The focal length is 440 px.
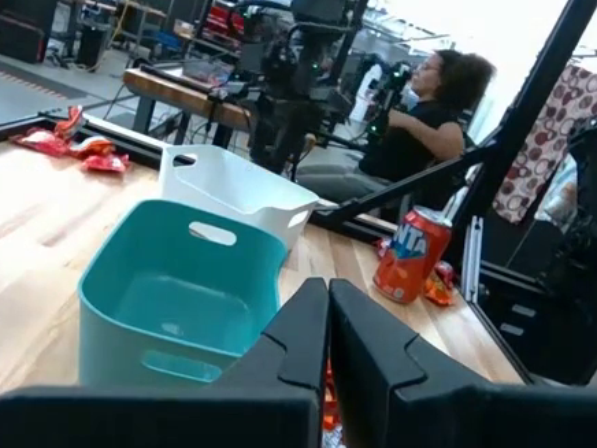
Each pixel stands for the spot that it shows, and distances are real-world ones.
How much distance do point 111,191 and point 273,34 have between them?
11.61 inches

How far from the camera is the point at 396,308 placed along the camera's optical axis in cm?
58.1

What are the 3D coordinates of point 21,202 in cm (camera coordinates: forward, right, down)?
(48.0, -30.6, -2.4)

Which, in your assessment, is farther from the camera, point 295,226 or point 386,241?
point 386,241

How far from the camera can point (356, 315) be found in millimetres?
83

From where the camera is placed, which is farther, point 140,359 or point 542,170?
point 542,170

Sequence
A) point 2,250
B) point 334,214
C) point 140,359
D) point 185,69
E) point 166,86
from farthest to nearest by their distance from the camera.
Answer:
point 185,69 > point 166,86 > point 334,214 > point 2,250 > point 140,359

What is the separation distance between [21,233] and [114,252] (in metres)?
0.143

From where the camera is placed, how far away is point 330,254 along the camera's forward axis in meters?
0.678

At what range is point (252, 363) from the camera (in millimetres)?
65

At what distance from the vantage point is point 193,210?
42.0 centimetres

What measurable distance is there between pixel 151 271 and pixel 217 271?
6.3 centimetres

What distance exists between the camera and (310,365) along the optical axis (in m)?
0.064

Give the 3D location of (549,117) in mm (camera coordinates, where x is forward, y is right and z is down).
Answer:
(3304, 1864, -793)

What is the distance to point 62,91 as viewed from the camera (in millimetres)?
4306

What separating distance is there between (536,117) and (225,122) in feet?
4.045

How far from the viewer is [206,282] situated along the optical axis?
0.441 m

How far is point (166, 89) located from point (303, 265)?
132.6 centimetres

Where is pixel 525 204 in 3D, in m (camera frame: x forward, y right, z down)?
(3.320, 1.686, -0.143)

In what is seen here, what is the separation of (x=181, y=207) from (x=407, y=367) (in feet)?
1.237

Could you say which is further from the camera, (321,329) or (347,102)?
(347,102)

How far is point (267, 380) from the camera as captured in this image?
60 mm

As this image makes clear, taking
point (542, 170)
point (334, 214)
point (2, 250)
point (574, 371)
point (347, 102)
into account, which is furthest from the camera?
point (542, 170)
